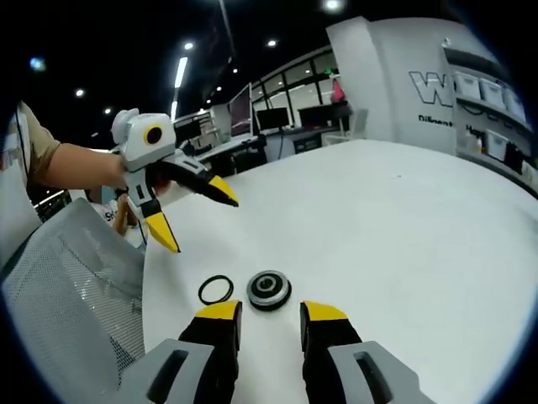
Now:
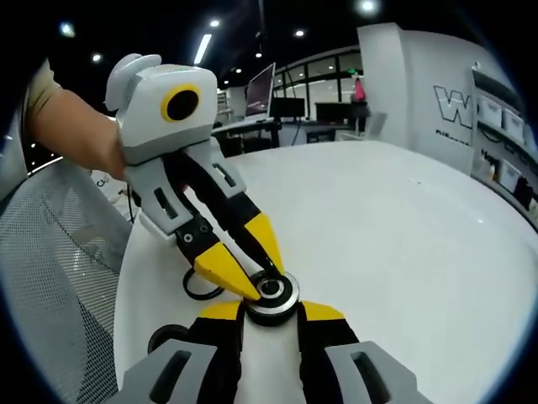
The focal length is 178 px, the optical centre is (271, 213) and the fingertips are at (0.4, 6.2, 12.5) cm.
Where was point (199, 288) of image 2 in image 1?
[212, 295]
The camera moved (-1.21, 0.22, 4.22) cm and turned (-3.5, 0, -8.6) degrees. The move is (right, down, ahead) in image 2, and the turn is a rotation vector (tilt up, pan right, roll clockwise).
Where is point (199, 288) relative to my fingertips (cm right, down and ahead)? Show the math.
In image 1: (212, 295)
Lens distortion: too large to triangulate
Estimated depth: about 14.3 cm
Right of the camera: about -6.6 cm
Down from the camera: about 6.9 cm
From the fingertips = (right, down, depth) - fingertips = (-6.6, 6.9, 14.3) - (0.4, 6.2, 12.5) = (-7.0, 0.7, 1.8) cm
Between the fingers? no
